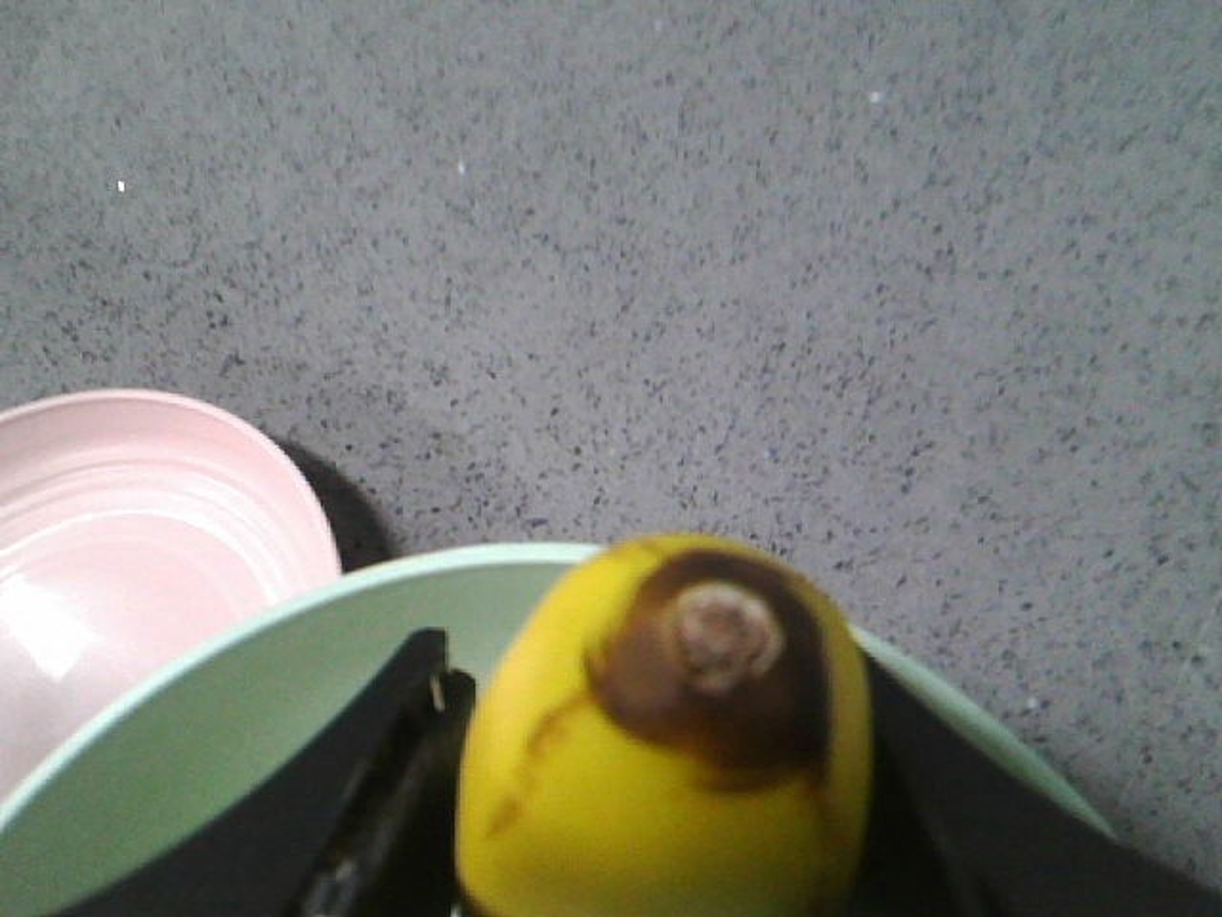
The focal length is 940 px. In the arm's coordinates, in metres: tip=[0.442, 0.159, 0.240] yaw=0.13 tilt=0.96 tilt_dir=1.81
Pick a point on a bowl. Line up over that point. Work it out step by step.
Bowl: pixel (159, 520)
Where the gripper would land: (628, 694)
Gap right in the picture ≈ -0.161 m
Gap up in the picture ≈ 0.103 m
Picture right, in the arm's axes = (cos(yaw), sin(yaw)) = (cos(0.13), sin(0.13)) = (0.992, 0.130)
Picture up, in the arm's axes = (-sin(yaw), cos(yaw)) = (-0.130, 0.992)
Move = gap right · picture right + gap up · picture up = -0.161 · (0.992, 0.130) + 0.103 · (-0.130, 0.992) = (-0.173, 0.081) m
Target = tip + move = (0.442, 0.159) + (-0.173, 0.081) = (0.269, 0.240) m
Length of the move = √((-0.173)² + 0.081²) = 0.191 m
Lined up before the move (within 0.02 m)? 0.191 ≥ 0.02, so no
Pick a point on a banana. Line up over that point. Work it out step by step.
Banana: pixel (669, 755)
Where the gripper would land: (628, 694)
Gap right in the picture ≈ 0.009 m
Gap up in the picture ≈ -0.018 m
Picture right, in the arm's axes = (cos(yaw), sin(yaw)) = (cos(0.13), sin(0.13)) = (0.992, 0.130)
Picture up, in the arm's axes = (-sin(yaw), cos(yaw)) = (-0.130, 0.992)
Move = gap right · picture right + gap up · picture up = 0.009 · (0.992, 0.130) + (-0.018) · (-0.130, 0.992) = (0.011, -0.017) m
Target = tip + move = (0.442, 0.159) + (0.011, -0.017) = (0.453, 0.142) m
Length of the move = √(0.011² + (-0.017)²) = 0.02025 m
Lined up before the move (within 0.02 m)? 0.02025 ≥ 0.02, so no
